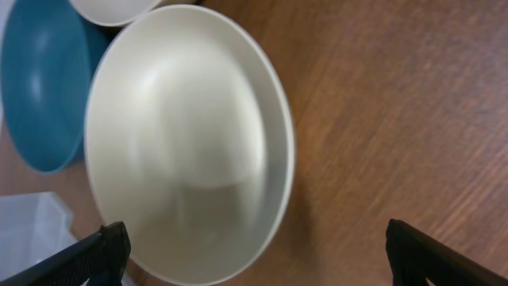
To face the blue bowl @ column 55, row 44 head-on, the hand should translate 0.25 m left and 0.05 m up.
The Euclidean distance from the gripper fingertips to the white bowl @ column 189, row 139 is 0.16 m.
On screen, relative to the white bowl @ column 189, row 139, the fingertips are lower.
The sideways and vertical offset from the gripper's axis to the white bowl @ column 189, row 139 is 0.06 m left and 0.03 m down.
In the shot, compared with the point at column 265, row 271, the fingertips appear higher.
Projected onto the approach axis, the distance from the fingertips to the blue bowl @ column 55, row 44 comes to 0.27 m.
